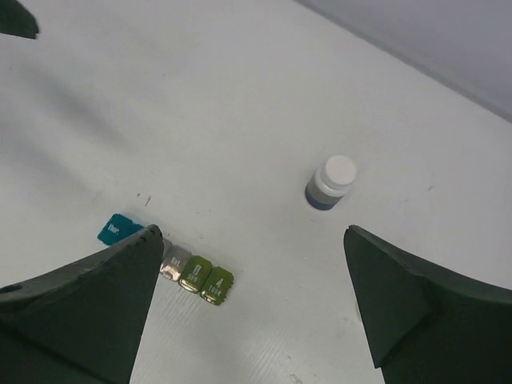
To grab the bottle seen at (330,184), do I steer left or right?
right
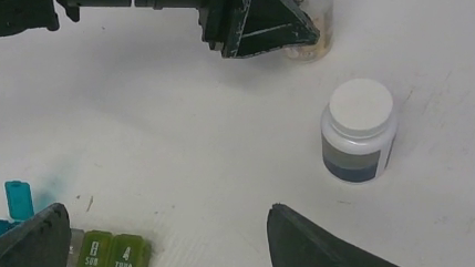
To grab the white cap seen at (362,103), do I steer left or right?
right
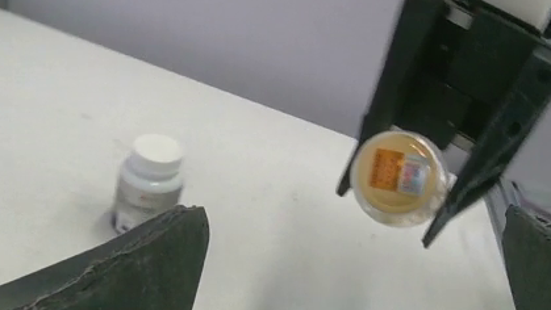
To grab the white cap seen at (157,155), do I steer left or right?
left
